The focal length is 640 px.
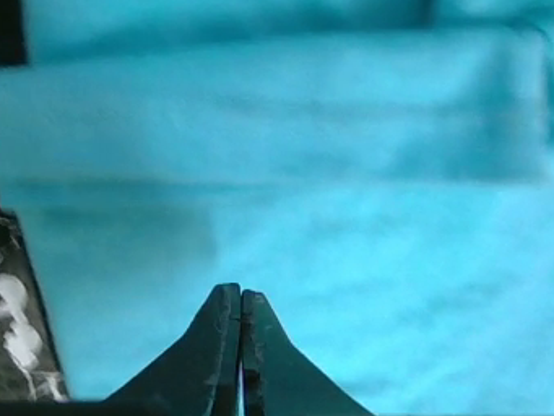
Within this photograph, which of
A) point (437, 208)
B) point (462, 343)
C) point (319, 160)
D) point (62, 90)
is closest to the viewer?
point (62, 90)

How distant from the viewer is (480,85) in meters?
0.15

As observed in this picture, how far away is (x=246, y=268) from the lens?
171 millimetres

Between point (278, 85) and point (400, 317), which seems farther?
point (400, 317)

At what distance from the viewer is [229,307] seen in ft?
0.41

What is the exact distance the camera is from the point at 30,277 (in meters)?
0.15

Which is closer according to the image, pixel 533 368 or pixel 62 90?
pixel 62 90

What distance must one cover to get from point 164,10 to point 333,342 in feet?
0.37

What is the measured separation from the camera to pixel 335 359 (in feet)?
0.67

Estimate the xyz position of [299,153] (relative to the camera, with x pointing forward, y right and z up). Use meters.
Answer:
(0.140, 0.005, 0.012)

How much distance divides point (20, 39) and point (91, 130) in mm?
29

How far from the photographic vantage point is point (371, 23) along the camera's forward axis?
16.0 centimetres

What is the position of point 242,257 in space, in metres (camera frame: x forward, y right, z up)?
(0.169, -0.009, -0.013)

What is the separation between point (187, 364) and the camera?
0.09 meters

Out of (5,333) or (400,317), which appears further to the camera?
(400,317)

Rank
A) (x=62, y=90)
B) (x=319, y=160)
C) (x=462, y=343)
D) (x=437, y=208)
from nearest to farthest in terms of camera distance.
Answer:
1. (x=62, y=90)
2. (x=319, y=160)
3. (x=437, y=208)
4. (x=462, y=343)

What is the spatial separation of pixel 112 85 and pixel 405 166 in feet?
0.23

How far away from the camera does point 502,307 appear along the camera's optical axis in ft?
0.72

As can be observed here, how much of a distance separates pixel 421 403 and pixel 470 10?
138 mm

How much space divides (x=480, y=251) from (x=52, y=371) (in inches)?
5.27

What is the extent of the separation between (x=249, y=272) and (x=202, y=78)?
0.06 meters

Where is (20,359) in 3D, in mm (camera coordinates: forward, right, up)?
(162, -67, -40)

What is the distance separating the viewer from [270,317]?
12.1 centimetres
